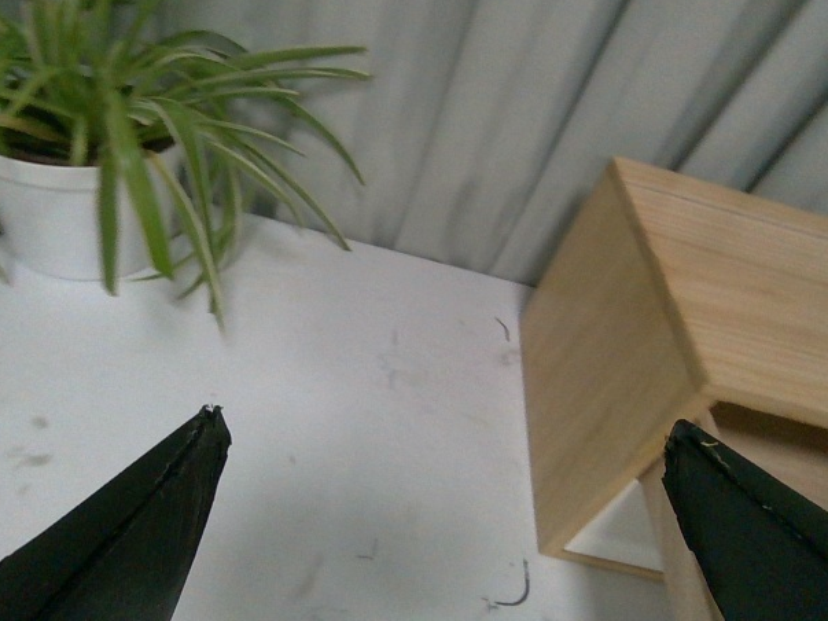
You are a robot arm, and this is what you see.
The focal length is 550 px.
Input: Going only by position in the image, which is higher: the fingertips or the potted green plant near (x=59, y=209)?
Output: the potted green plant near (x=59, y=209)
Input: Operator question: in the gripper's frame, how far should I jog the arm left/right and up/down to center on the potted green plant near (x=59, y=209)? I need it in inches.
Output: 10.6 inches to the left, 3.3 inches down
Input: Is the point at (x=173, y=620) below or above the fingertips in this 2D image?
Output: below
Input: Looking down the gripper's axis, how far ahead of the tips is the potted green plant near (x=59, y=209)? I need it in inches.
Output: 13.1 inches
